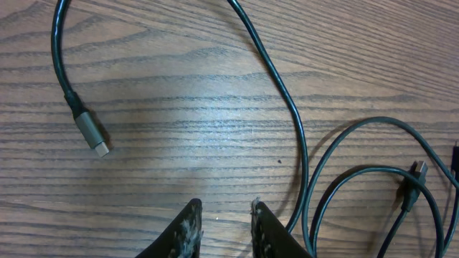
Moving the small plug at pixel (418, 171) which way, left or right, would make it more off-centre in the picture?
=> Right.
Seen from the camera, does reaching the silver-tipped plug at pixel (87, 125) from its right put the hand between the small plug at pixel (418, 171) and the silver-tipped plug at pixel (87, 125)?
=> Yes.
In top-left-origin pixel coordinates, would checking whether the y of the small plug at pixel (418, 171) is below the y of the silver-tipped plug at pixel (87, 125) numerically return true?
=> No.
